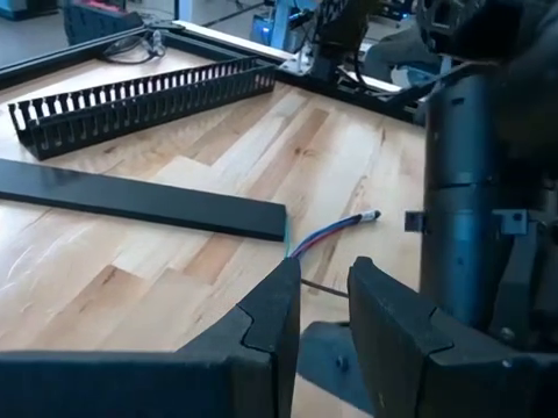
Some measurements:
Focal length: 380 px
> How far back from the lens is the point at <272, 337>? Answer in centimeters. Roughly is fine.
6 centimeters
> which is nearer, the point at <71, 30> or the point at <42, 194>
the point at <42, 194>
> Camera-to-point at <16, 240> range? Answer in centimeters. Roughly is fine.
32 centimeters
